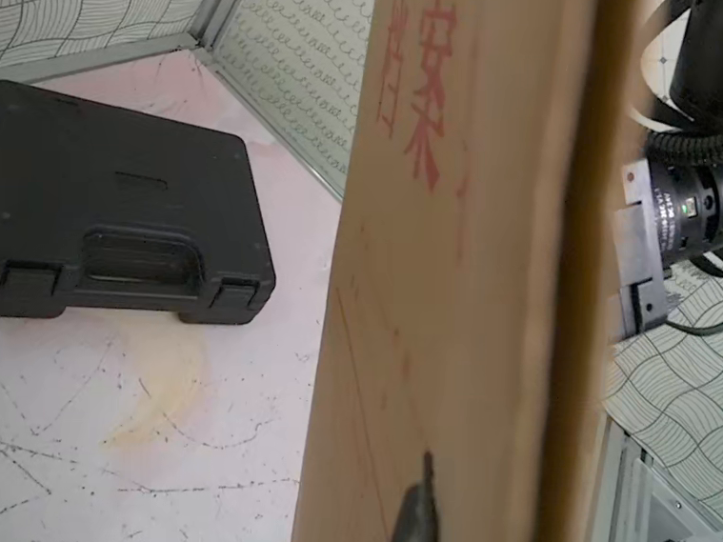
What is the depth separation between pixel <167, 504> and pixel <208, 4>, the farther of the two?
Answer: 14.0 inches.
What is the depth separation between pixel <685, 50> and pixel <220, 109>, the farther of the two?
Answer: 21.7 inches.
What is the depth separation between pixel <706, 217> and pixel <170, 124>, the farther of the two?
Answer: 14.8 inches.
how far away is pixel <693, 334> from the camera in this shot
Answer: 30.0 inches.
Taking depth into account, what's the distance between pixel <167, 504> and pixel <685, 50>?
Answer: 17.6 inches.
